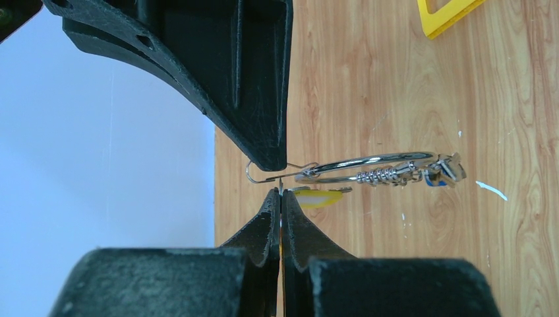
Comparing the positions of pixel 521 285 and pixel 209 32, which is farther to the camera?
pixel 521 285

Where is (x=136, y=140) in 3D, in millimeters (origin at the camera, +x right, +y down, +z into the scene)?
(-334, -47, 638)

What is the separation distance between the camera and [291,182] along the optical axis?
0.53 metres

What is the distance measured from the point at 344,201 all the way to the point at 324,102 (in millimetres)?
170

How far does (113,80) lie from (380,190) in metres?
0.59

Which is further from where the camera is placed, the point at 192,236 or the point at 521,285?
the point at 192,236

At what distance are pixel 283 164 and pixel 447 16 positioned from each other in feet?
1.08

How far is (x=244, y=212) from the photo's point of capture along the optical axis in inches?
25.07

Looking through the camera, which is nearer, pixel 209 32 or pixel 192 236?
pixel 209 32

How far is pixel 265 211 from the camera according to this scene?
110 millimetres

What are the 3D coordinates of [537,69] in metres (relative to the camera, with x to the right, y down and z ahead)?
(0.258, -0.093, 0.287)

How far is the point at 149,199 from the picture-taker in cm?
64.8

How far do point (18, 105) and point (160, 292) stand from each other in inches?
26.52

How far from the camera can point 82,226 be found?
0.56m

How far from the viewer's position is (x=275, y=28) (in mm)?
136

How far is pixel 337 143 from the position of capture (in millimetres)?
463

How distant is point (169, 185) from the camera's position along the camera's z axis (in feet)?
2.24
